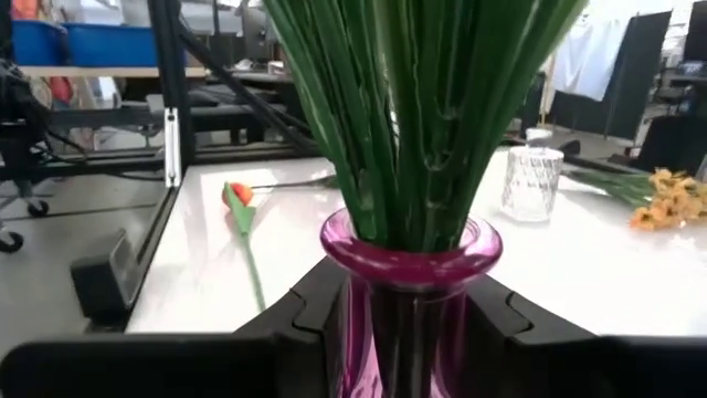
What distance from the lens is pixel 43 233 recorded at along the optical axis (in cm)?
229.4

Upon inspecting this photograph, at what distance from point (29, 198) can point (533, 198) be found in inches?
146.27

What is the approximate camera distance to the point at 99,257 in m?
0.24

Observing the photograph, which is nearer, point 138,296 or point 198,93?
point 138,296

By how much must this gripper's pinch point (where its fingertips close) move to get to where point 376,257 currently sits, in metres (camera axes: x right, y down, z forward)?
(-0.007, -0.007, -0.039)

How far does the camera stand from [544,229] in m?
0.42

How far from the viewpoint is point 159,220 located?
43.5 cm

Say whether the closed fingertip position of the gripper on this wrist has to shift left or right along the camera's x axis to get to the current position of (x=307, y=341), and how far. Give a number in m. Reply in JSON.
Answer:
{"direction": "left", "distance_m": 0.018}

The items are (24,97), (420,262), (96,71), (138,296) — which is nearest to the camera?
(420,262)

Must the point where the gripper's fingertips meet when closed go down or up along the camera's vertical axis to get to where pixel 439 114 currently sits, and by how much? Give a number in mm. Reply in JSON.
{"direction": "up", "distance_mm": 33}

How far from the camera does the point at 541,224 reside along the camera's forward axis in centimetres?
43.0

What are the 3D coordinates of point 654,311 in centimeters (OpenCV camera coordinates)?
(22.6, 8.4, 26.8)

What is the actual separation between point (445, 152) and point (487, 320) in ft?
0.10

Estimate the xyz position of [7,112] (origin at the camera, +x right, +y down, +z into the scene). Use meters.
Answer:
(-0.536, -0.135, 0.541)

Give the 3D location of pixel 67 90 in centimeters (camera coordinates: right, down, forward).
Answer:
(-228.3, -87.0, 278.3)

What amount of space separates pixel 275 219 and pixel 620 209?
459 millimetres

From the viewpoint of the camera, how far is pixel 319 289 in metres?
0.07

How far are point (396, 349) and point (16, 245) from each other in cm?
289.0

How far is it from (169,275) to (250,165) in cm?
38.6

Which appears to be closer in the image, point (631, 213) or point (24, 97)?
point (631, 213)

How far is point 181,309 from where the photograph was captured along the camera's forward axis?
0.889 feet

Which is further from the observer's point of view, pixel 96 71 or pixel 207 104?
pixel 96 71

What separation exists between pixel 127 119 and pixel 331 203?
2.86 meters

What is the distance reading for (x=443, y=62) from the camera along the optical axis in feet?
0.19

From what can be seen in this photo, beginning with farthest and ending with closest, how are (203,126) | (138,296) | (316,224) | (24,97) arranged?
(203,126)
(24,97)
(316,224)
(138,296)

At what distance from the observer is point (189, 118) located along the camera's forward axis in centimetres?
63.9

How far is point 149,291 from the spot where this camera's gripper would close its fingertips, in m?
0.27
